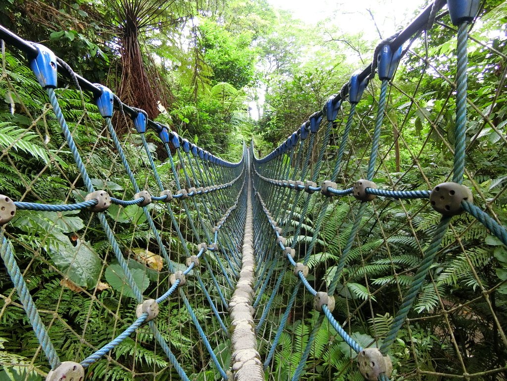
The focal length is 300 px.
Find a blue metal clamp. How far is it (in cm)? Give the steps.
Position in the image: (44, 66)
Opposite edges: (39, 43), (49, 87)
Size in the image = √((49 - 39)² + (87 - 43)²) = 45 px
Physical size ≈ 13.1 cm
Distance from the camera = focal length · physical size / size in the image = 300 · 13.1 / 45 = 87.3 cm
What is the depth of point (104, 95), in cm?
116.4
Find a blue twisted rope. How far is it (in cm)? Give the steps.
Position in the image: (461, 105)
Opposite edges: (458, 183), (463, 23)
Size in the image = √((463 - 458)² + (183 - 23)²) = 160 px
Physical size ≈ 34.9 cm
Distance from the camera = focal length · physical size / size in the image = 300 · 34.9 / 160 = 65.4 cm
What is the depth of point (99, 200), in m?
0.93
